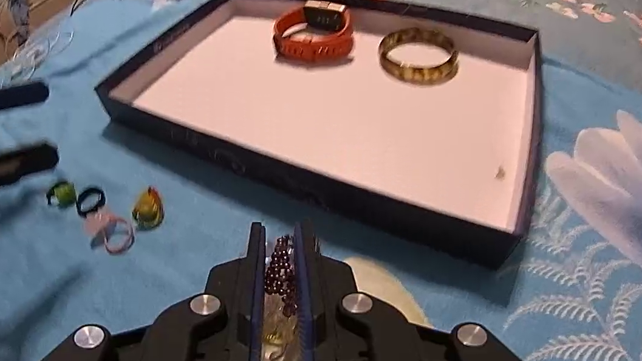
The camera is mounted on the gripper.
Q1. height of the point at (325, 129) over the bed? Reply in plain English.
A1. Its height is 0.0cm.

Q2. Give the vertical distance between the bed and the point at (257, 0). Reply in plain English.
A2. It's 1.6cm up.

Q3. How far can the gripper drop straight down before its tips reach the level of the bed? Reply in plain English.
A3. The tips are 4.8cm up.

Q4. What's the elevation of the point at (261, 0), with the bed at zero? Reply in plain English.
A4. It's 1.6cm up.

